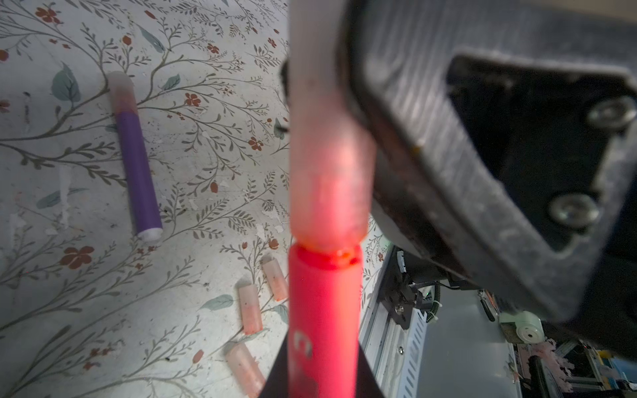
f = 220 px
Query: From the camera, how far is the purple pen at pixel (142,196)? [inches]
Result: 6.5
